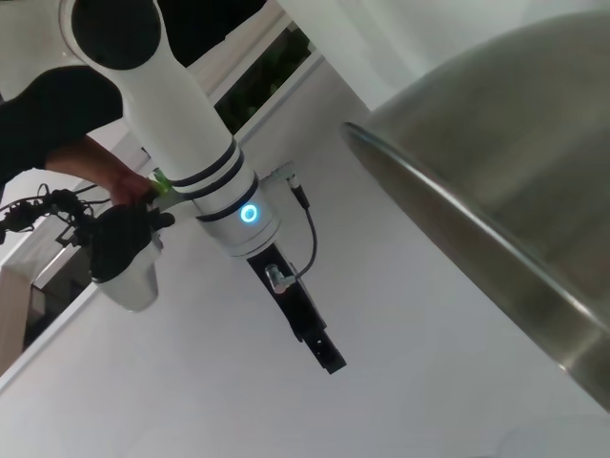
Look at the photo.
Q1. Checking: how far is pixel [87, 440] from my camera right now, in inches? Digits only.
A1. 32.7

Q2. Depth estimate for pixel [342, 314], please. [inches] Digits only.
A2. 27.6

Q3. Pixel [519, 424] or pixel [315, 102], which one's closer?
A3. pixel [519, 424]

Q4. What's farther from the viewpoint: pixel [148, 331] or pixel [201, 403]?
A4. pixel [148, 331]

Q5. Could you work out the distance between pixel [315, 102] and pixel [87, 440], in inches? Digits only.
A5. 25.1

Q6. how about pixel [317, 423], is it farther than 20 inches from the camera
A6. yes

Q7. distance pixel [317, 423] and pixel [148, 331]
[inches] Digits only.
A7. 14.5

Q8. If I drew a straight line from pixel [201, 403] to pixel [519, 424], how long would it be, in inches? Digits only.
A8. 15.5

